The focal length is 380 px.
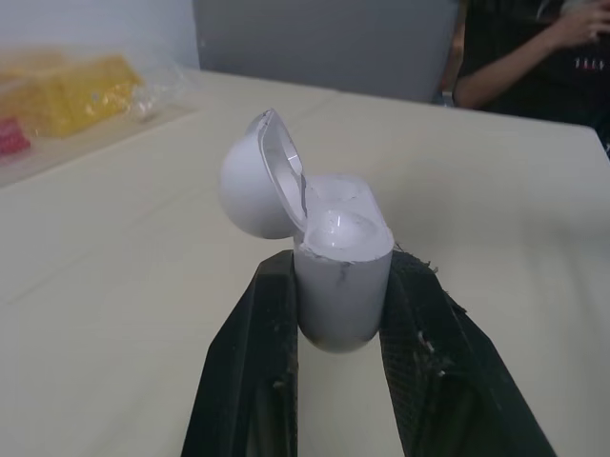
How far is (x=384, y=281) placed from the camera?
7.6 centimetres

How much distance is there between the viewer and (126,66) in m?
0.546

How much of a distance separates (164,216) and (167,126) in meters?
0.226

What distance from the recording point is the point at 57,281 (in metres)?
0.255

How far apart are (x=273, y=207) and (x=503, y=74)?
99.8 cm

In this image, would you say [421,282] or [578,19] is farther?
[578,19]

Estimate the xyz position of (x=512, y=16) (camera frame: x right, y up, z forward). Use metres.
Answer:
(0.492, 0.506, 0.872)

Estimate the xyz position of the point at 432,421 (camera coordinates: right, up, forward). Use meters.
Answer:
(0.021, -0.032, 0.062)

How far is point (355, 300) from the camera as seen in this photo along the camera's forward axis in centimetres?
7.4

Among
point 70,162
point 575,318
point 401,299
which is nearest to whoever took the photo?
point 401,299

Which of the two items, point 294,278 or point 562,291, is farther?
point 562,291

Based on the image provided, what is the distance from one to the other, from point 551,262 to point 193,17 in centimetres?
92.5

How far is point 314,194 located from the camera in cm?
8.8

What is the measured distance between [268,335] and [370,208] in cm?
3.7

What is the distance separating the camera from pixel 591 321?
226mm

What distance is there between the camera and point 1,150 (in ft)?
1.358

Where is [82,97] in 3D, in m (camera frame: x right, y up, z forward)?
(-0.298, 0.177, 0.494)

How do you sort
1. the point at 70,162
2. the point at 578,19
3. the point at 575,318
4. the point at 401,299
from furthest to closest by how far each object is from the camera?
the point at 578,19 > the point at 70,162 > the point at 575,318 > the point at 401,299

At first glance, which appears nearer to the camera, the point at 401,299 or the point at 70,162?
the point at 401,299

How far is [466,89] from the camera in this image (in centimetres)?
89.3

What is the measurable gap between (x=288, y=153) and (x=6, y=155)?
47.1 centimetres

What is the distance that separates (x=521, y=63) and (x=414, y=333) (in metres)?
1.025

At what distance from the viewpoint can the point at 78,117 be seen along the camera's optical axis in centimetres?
48.5
